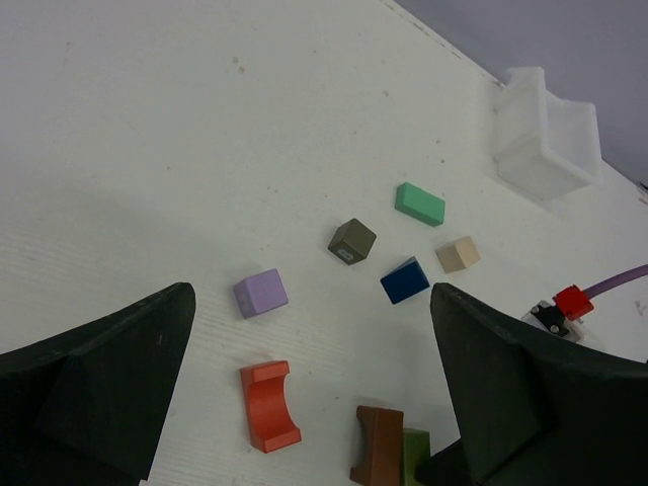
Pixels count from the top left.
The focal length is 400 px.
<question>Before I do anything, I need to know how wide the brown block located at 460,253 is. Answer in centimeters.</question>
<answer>My estimate is 3.9 cm.</answer>
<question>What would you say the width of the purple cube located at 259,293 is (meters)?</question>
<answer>0.037 m wide.</answer>
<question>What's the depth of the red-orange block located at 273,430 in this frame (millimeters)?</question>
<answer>Approximately 288 mm.</answer>
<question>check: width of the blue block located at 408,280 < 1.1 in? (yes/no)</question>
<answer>no</answer>
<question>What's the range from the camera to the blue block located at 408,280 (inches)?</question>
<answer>It's roughly 15.4 in from the lens.</answer>
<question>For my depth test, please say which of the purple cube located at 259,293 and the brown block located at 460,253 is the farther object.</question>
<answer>The brown block lies farther out.</answer>
